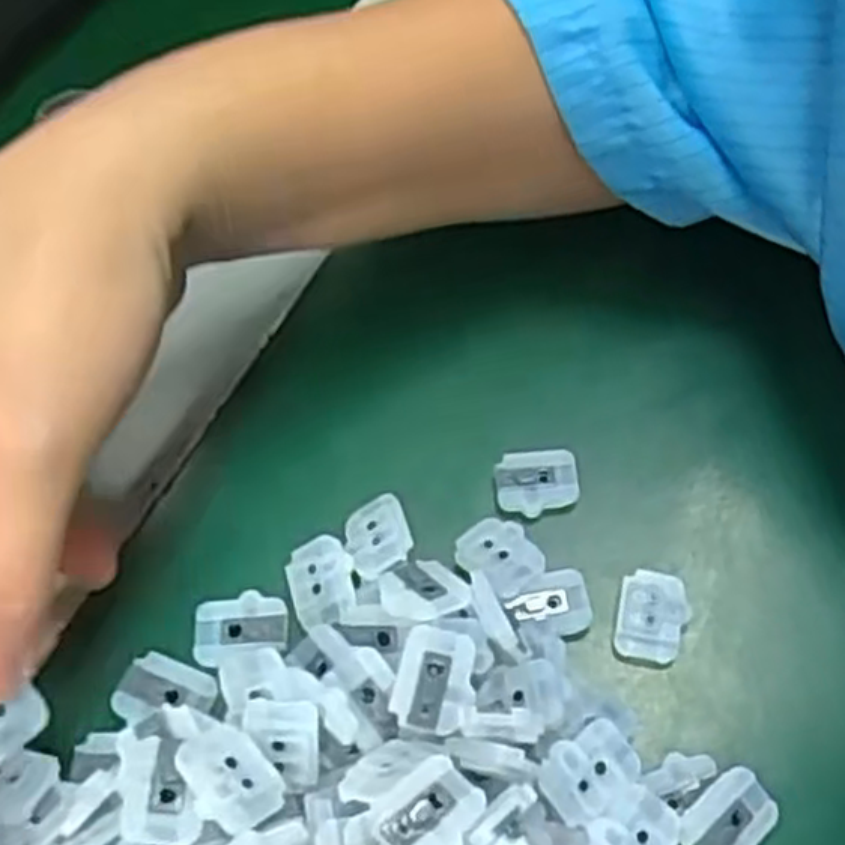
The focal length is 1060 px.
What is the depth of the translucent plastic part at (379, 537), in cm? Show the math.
Edges: (346, 550), (405, 516)
Real size ≈ 1.7 cm
Apparent size = √((405 − 346)² + (550 − 516)²) = 68 px
Distance = focal length × real size ÷ apparent size = 1060 × 1.7 ÷ 68 = 26.5 cm
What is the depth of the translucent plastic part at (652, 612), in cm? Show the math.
Edges: (660, 572), (644, 665)
Real size ≈ 2.3 cm
Apparent size = √((660 − 644)² + (665 − 572)²) = 94 px
Distance = focal length × real size ÷ apparent size = 1060 × 2.3 ÷ 94 = 25.9 cm
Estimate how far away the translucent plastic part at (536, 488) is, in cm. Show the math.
Edges: (494, 484), (579, 484)
Real size ≈ 2.2 cm
Apparent size = 579 − 494 = 85 px
Distance = focal length × real size ÷ apparent size = 1060 × 2.2 ÷ 85 = 27.4 cm
